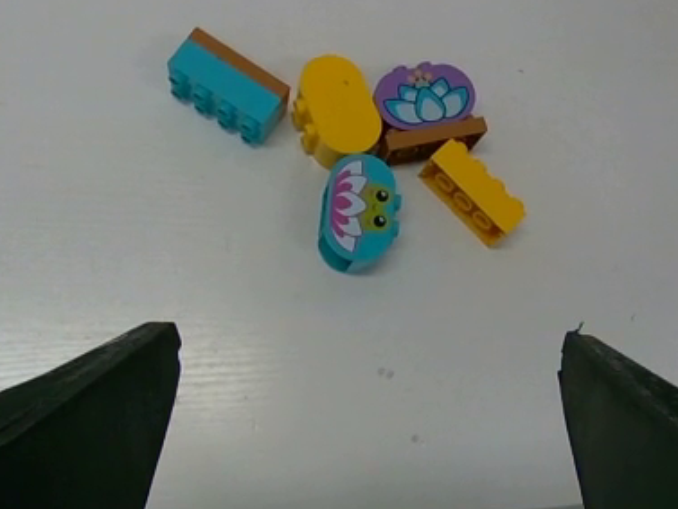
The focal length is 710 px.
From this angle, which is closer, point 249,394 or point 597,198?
point 249,394

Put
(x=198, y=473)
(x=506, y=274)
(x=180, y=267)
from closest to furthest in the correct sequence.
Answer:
(x=198, y=473) < (x=180, y=267) < (x=506, y=274)

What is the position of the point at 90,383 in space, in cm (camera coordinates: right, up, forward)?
(-3.8, -2.0, 11.2)

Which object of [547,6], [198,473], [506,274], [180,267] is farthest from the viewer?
[547,6]

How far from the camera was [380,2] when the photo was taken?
1.518 ft

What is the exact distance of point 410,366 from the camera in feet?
1.33

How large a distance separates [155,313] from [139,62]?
151mm

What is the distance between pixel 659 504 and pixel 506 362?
1.086ft

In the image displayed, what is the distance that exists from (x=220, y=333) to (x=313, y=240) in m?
0.08

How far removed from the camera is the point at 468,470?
396 millimetres

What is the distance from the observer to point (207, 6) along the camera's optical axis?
44.3cm

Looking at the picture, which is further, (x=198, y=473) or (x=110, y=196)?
(x=110, y=196)

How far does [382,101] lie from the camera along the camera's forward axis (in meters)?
0.41

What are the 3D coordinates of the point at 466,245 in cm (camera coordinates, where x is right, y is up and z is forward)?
(7.9, 0.5, 42.9)

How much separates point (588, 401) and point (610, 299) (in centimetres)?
33.7

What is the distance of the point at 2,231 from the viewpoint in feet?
1.29

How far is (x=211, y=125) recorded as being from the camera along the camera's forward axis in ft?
1.39

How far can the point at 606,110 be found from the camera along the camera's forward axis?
1.539 feet

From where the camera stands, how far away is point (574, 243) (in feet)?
1.45

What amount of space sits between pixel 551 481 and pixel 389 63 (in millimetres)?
275

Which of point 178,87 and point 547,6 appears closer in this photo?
point 178,87

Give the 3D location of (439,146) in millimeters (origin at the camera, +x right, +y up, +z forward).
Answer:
(61, 64, 421)

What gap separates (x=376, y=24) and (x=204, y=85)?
0.13 meters
